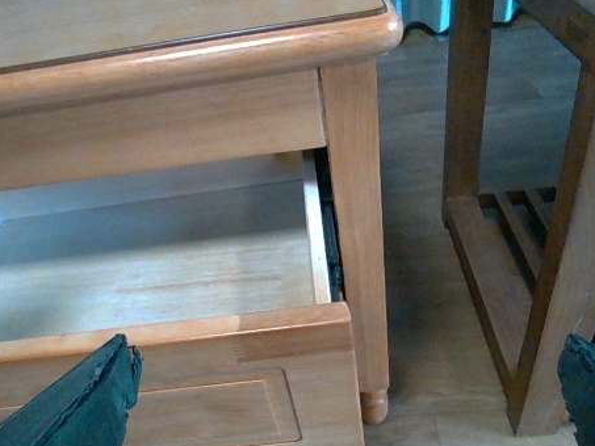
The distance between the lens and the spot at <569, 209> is forty centimetres.
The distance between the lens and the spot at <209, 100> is thirty-five centimetres.
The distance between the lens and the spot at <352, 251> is forty-four centimetres.
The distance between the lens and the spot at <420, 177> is one hundred one centimetres.
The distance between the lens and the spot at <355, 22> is thirty-two centimetres.
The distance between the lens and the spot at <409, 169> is one hundred three centimetres.
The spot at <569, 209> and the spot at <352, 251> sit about seventeen centimetres from each other.
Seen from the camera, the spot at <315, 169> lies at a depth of forty-three centimetres.
